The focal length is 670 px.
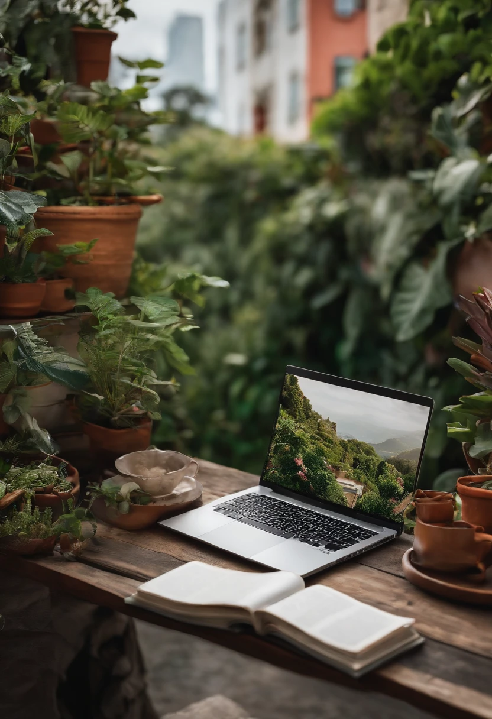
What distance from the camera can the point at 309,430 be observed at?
1338 millimetres

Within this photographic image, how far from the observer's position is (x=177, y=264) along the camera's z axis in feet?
14.3

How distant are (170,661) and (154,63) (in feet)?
6.02

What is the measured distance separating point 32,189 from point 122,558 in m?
0.90

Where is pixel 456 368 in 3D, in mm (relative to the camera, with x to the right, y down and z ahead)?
(390, 17, 1246)

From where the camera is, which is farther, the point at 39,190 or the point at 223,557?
the point at 39,190

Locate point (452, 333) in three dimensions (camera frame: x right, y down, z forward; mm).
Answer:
(690, -88, 2242)

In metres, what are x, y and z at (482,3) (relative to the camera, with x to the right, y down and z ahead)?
(0.75, -1.13, 2.13)

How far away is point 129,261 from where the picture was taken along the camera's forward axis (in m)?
1.67

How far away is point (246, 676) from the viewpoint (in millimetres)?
2172

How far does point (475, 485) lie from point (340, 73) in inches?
332

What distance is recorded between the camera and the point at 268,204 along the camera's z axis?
419cm

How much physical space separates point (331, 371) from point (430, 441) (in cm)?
119

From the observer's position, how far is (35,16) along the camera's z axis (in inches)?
63.4

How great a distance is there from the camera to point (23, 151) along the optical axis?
59.5 inches

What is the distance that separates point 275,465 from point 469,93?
148 cm

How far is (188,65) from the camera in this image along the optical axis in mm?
6555

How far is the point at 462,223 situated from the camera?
7.03ft

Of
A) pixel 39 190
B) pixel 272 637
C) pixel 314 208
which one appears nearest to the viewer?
pixel 272 637

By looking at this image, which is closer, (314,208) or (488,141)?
(488,141)

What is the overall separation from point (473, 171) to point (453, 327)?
0.51m

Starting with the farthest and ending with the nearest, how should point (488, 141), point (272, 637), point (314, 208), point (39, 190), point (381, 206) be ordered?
point (314, 208), point (381, 206), point (488, 141), point (39, 190), point (272, 637)
